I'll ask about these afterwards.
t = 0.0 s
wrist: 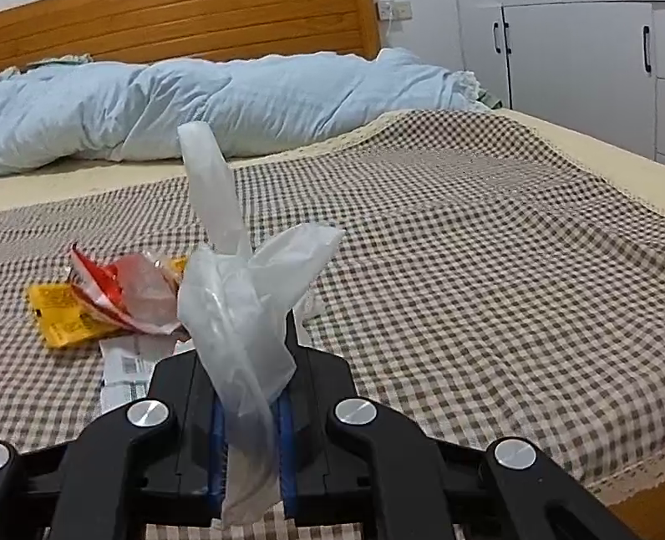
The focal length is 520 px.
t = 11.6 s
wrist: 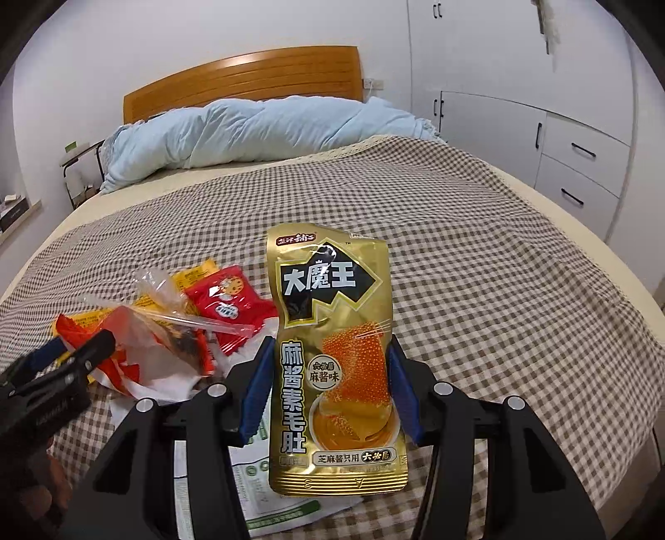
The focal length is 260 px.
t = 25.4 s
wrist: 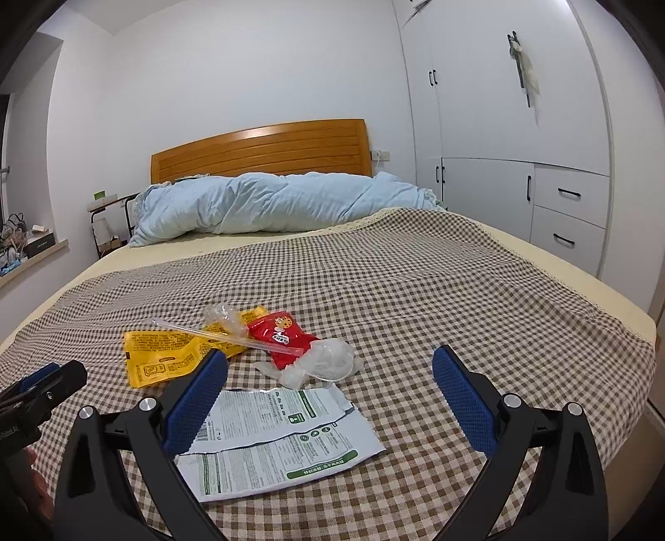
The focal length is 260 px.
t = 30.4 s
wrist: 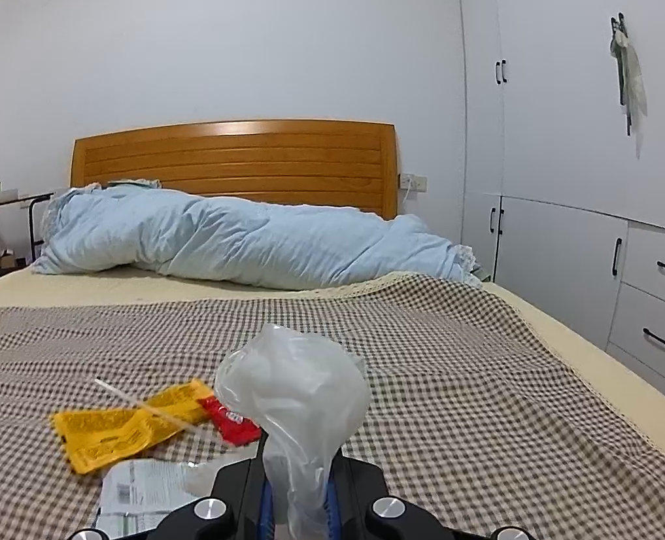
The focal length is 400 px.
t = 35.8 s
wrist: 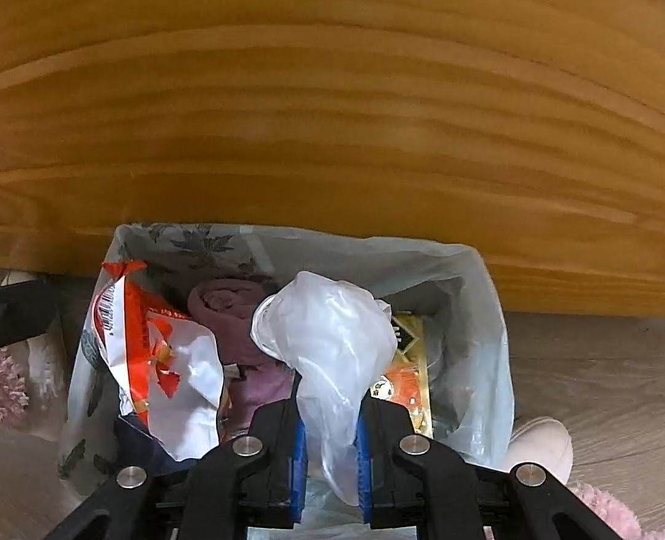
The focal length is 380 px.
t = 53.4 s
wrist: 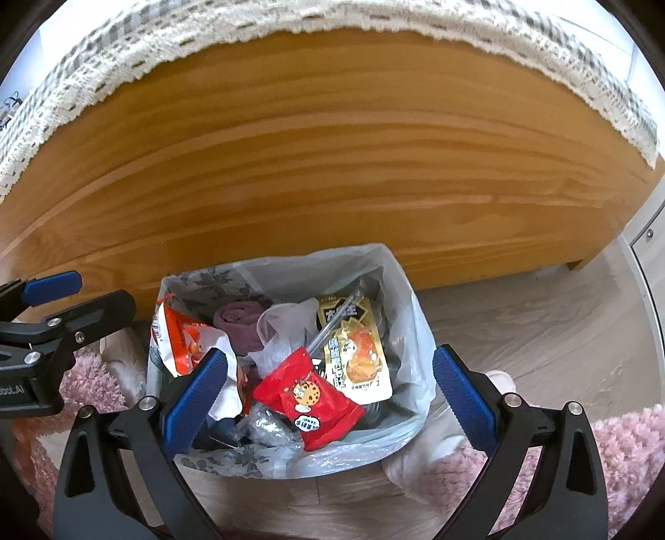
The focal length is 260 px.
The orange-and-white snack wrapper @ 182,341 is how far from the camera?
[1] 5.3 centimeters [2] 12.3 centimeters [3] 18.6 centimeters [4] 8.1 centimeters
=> 3
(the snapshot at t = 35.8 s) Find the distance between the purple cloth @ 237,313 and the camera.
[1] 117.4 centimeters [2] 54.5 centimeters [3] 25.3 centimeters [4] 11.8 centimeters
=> 3
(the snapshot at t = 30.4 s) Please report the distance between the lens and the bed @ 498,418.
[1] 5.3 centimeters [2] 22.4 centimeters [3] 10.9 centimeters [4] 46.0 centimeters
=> 4
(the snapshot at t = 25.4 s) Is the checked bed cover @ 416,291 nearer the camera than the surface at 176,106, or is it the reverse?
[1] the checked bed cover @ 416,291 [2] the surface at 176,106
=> 1
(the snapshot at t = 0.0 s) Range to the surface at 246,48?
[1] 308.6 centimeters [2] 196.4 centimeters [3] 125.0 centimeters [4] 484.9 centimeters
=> 2
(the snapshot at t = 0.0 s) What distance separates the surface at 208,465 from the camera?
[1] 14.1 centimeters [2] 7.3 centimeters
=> 2
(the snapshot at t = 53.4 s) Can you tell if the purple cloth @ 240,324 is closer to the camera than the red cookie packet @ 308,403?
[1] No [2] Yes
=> 1
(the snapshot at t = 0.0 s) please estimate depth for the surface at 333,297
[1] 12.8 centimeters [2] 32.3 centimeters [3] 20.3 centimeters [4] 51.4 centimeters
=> 4
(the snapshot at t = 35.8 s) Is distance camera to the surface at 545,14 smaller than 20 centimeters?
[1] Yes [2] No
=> 1
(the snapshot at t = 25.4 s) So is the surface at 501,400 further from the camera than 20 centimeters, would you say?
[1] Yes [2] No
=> 2
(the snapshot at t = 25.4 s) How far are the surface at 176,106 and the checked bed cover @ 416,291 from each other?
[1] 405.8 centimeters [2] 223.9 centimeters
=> 2
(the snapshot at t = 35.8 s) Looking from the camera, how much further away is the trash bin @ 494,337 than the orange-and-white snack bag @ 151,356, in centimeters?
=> 2.9 centimeters.
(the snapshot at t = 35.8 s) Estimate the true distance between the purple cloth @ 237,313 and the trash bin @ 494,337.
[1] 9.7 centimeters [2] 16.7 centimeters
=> 2
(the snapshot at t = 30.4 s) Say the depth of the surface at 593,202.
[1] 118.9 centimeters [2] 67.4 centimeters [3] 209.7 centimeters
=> 1
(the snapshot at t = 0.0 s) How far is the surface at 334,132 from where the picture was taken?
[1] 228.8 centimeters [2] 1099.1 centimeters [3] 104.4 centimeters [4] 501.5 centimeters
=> 3
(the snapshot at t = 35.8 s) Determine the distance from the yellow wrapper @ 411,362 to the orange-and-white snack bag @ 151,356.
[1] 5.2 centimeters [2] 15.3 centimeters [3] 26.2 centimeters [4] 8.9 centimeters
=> 2
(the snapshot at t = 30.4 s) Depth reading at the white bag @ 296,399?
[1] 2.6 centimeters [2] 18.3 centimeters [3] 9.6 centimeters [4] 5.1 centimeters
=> 3
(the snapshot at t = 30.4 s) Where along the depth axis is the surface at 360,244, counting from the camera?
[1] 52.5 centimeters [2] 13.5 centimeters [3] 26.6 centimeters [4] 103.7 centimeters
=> 4
